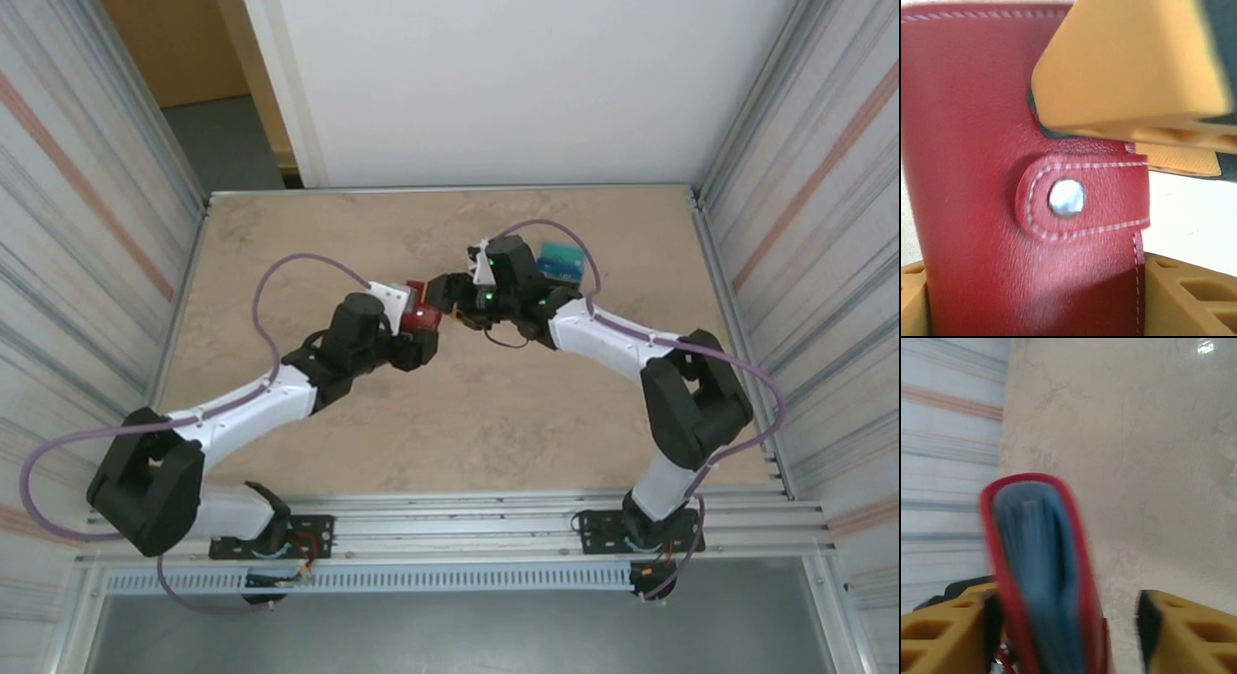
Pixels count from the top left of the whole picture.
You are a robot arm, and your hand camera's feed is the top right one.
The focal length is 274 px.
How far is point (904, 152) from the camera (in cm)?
7.1
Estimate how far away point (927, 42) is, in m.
0.067
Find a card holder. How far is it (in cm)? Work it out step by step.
Position in the image: (976, 140)
Edges: (908, 188), (1137, 154)
Span in pixels = √((1137 - 908)² + (188 - 154)²) = 232 px
Physical span ≈ 6.1 cm
Distance = focal length · physical span / span in pixels = 274 · 6.1 / 232 = 7.2 cm
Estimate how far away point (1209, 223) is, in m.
0.292
